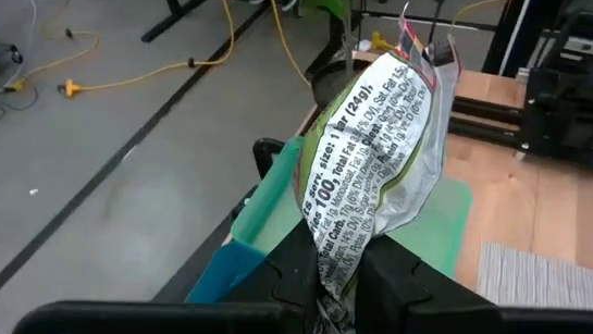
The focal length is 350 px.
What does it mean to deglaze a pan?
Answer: Loosening browned bits with liquid
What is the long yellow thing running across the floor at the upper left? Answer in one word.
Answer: Cord
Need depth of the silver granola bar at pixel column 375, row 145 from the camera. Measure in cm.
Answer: ~8.4 centimetres
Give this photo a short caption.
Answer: Snack wrapper held in a gripper
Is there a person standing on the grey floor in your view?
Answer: No, nobody is there.
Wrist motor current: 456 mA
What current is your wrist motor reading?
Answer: 456 mA
